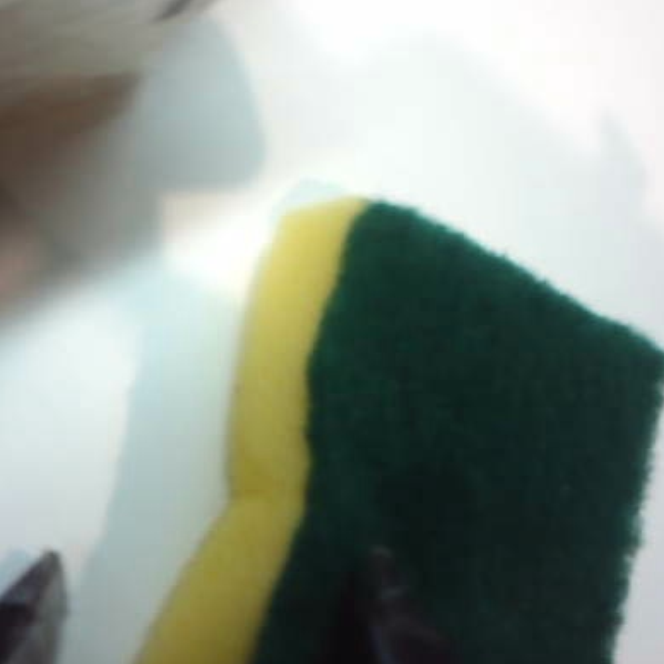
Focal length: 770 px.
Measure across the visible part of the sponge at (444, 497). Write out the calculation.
Physical size ≈ 6.4 cm
Endpoints: (233, 431), (630, 556)
Size in pixels = sqrt((630 - 233)^2 + (556 - 431)^2) = 416 px
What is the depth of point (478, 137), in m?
0.150
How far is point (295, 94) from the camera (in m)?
0.129
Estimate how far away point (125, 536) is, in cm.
10.7
